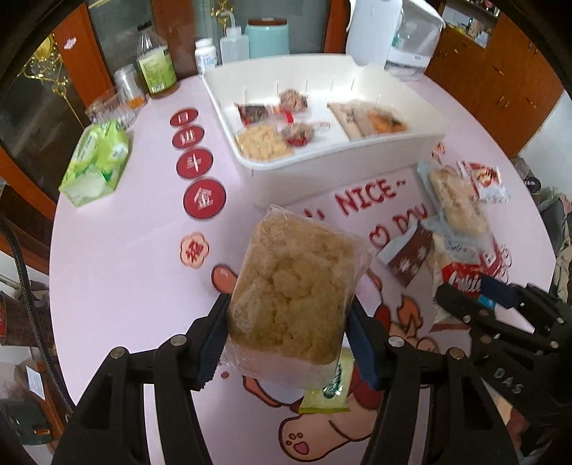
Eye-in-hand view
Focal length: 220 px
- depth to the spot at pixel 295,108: 30.7cm
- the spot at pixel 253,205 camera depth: 25.3cm
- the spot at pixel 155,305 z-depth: 20.2cm
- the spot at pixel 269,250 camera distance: 10.7cm
